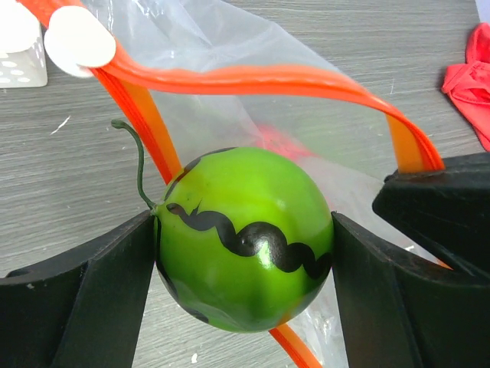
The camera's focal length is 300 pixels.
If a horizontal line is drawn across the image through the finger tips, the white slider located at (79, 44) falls above it.
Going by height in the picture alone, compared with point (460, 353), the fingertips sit higher.
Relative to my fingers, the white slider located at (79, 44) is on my left.
